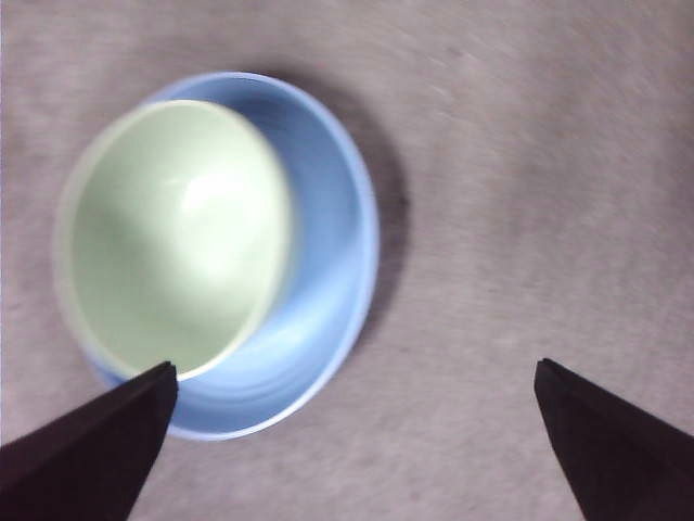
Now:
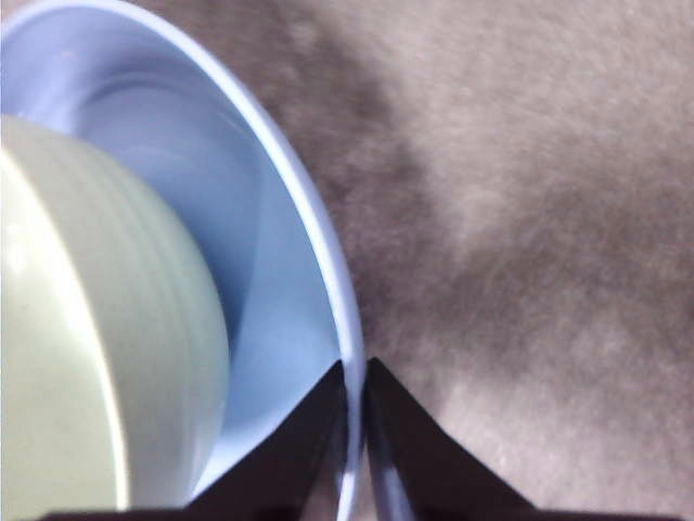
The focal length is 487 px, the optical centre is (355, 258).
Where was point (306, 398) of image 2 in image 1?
on the gripper
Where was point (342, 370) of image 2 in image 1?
on the gripper
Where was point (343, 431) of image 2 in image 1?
on the gripper
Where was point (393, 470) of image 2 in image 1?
on the gripper
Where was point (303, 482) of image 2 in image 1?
on the gripper
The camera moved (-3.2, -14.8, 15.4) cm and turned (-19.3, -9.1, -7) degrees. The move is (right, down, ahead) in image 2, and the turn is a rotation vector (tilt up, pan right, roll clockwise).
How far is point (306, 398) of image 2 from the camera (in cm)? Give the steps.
Match in image 1: it moves with the camera, so can't triangulate
Depth by eye ≈ 9.9 cm
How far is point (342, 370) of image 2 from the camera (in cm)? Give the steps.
Match in image 1: it moves with the camera, so can't triangulate
Depth by eye ≈ 11.2 cm
